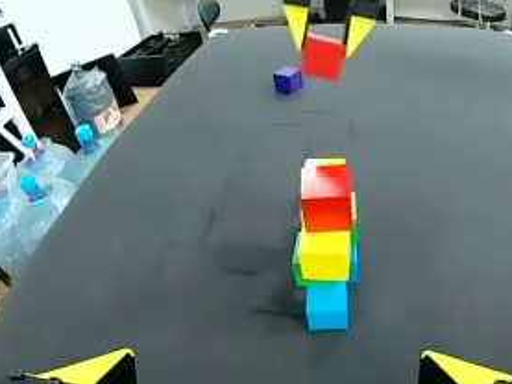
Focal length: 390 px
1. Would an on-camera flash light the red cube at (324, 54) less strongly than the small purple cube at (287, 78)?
no
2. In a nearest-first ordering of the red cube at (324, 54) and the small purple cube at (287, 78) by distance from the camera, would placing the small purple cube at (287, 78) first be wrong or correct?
wrong
